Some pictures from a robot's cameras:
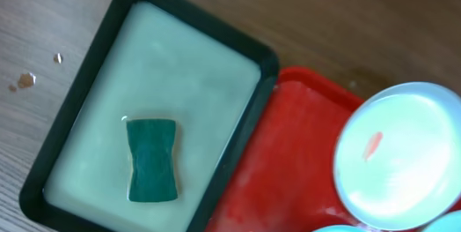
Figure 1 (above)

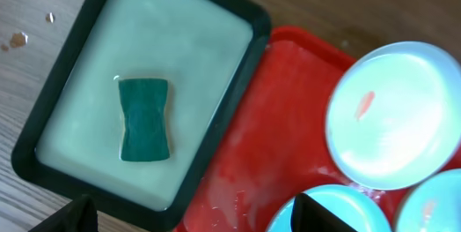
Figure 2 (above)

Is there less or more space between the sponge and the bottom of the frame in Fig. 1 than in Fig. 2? less
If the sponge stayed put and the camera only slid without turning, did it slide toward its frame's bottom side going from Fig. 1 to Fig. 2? yes
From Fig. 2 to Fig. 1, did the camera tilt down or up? up
